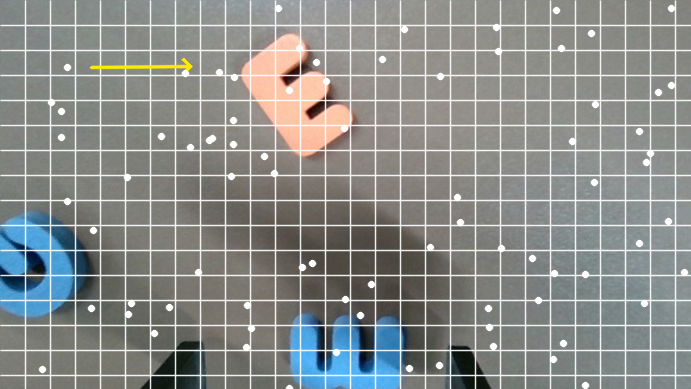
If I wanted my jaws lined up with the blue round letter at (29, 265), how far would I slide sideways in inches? left: 3.6
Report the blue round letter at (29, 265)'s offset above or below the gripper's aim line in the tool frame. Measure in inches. up: 1.7
